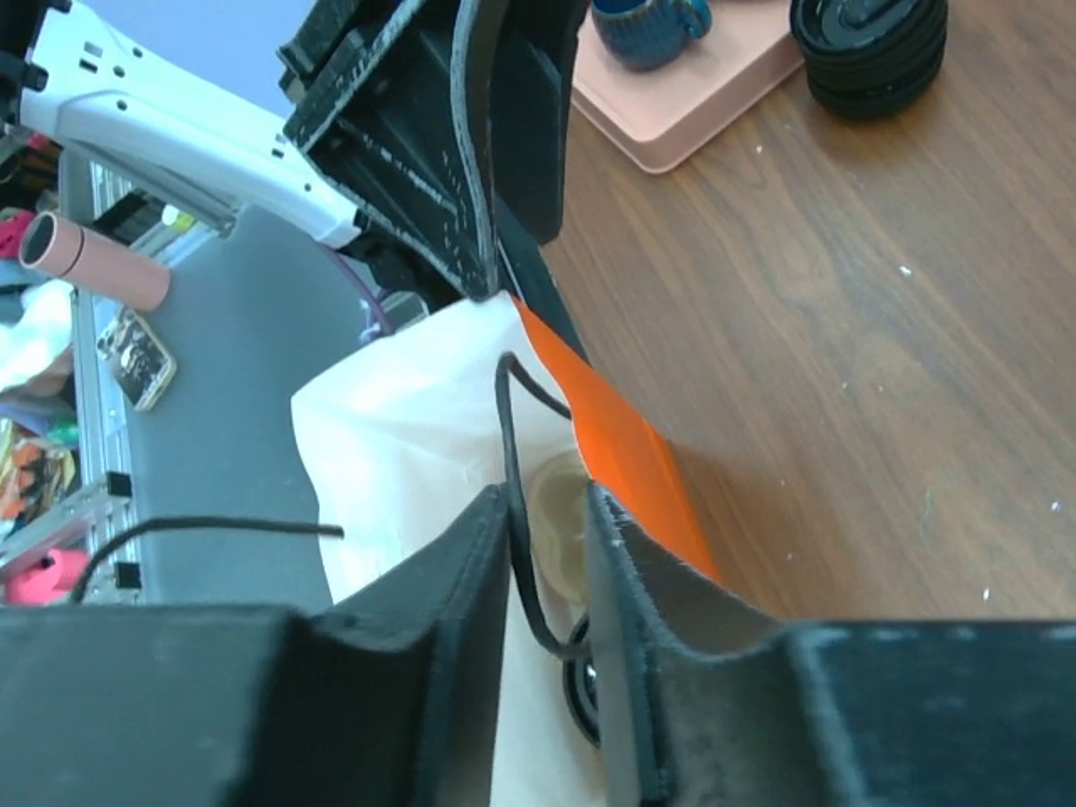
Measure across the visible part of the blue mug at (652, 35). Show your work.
True size ~ 8.4 cm
Edges: (599, 35), (705, 35)
Size in pixels = 705 - 599 = 106 px
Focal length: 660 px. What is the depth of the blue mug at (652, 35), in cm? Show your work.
Distance from the camera = focal length * true size / size in pixels = 660 * 8.4 / 106 = 52.3 cm
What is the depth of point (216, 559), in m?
0.656
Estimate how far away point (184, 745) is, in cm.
3.0
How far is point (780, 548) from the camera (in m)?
0.443
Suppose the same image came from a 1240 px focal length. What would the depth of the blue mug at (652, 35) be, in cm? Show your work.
Distance from the camera = focal length * true size / size in pixels = 1240 * 8.4 / 106 = 98.3 cm
